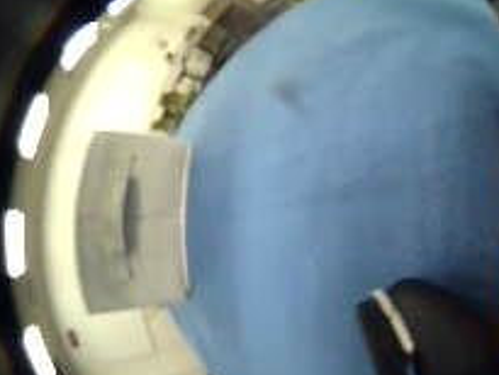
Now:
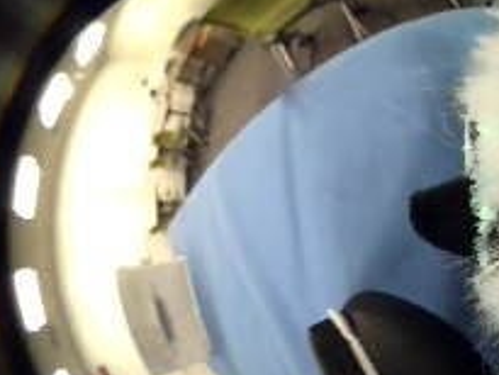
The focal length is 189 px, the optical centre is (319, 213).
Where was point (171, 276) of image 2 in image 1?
[164, 158]
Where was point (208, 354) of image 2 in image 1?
[183, 293]
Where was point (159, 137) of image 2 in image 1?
[168, 97]
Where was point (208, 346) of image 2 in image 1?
[185, 282]
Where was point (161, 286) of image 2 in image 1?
[145, 164]
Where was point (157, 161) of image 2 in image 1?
[159, 123]
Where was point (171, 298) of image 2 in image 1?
[152, 186]
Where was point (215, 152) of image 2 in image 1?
hidden
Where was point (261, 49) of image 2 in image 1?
hidden
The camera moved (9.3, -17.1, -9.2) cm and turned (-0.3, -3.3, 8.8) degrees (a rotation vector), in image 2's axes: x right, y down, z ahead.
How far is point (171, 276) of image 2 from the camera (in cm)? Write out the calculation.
Match in image 1: (164, 158)
Lens distortion: too large to triangulate
Estimated depth: about 30.4 cm
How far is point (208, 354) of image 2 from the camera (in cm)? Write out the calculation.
Match in image 1: (183, 293)
Lens distortion: too large to triangulate
Estimated depth: about 30.5 cm
